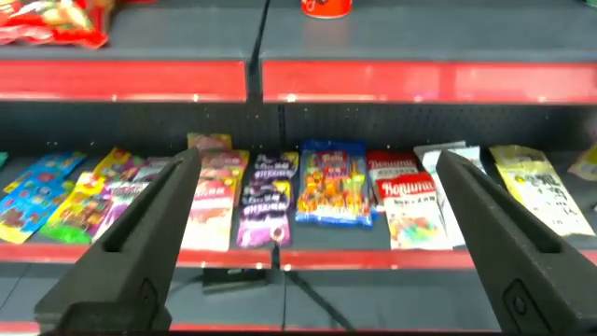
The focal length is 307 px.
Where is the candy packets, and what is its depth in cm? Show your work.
Location: (326, 182)
Opposite edges: (300, 180), (369, 185)
Size in pixels = √((369 − 300)² + (185 − 180)²) = 69 px
Actual size ≈ 15.7 cm
Depth = focal length × actual size ÷ size in pixels = 307 × 15.7 ÷ 69 = 69.9 cm
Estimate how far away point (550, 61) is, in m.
0.301
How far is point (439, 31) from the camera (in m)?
0.344
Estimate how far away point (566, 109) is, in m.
0.716
